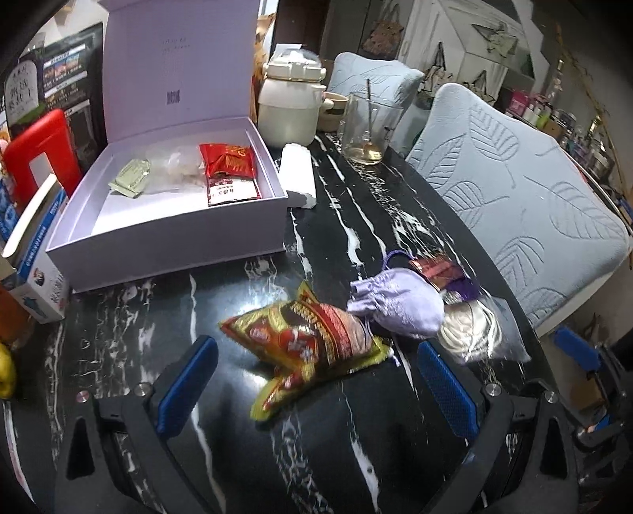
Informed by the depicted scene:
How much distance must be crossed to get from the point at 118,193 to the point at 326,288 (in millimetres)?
295

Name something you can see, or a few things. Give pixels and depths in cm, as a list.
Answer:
- snack packet (312, 348): 11.8 cm
- lilac gift box (178, 233): 15.9 cm

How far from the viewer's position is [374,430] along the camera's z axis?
133 mm

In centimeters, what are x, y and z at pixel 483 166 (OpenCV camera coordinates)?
(29.2, -17.6, 32.2)

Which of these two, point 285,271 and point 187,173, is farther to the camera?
point 187,173

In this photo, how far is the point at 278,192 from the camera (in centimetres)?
19.3

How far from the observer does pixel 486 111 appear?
298mm

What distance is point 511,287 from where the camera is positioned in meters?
0.279

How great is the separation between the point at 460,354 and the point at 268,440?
15.9 centimetres

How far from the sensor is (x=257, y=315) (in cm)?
12.6

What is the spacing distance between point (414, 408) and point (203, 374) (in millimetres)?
145

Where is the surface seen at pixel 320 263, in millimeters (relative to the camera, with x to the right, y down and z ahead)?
(4, -4, 217)

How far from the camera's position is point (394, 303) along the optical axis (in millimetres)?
162

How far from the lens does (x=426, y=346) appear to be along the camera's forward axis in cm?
9.6

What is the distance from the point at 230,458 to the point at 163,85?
0.402 meters

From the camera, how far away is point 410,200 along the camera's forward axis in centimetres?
32.0

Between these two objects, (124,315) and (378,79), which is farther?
(378,79)

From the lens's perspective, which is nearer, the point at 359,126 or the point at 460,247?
the point at 460,247
